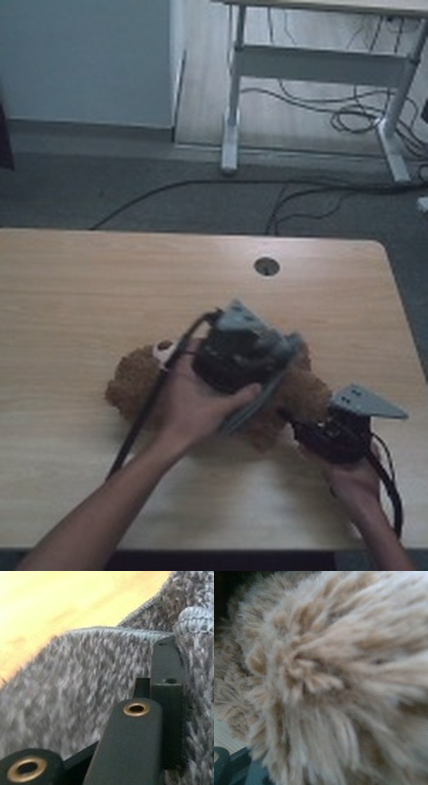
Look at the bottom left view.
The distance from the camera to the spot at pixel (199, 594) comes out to 14.0 centimetres.
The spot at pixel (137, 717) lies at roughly 7.5 centimetres from the camera.
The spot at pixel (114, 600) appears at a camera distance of 38.8 centimetres.
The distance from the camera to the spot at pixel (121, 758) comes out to 6.2 centimetres.
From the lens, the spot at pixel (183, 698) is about 8.5 centimetres away.
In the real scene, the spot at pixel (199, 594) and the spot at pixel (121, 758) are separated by 10.3 centimetres, point to point.
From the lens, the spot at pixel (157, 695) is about 8.5 centimetres away.
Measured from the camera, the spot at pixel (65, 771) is 6.9 centimetres away.
